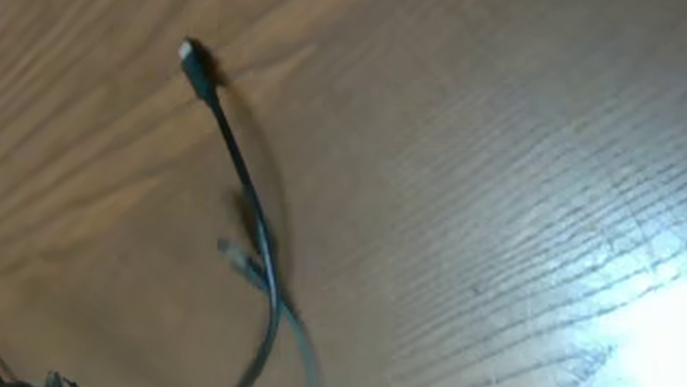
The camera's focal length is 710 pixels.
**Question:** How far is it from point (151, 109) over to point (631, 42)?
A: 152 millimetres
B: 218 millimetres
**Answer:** B

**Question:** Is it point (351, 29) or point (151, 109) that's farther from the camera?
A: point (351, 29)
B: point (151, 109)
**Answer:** B

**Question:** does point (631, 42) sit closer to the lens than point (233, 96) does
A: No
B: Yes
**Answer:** B

